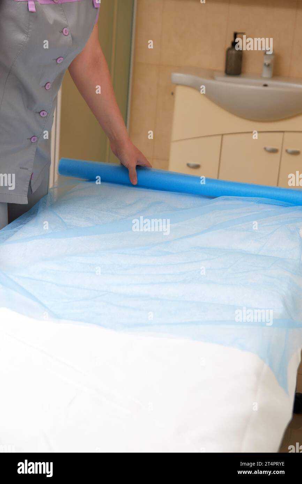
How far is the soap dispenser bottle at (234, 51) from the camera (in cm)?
285.5
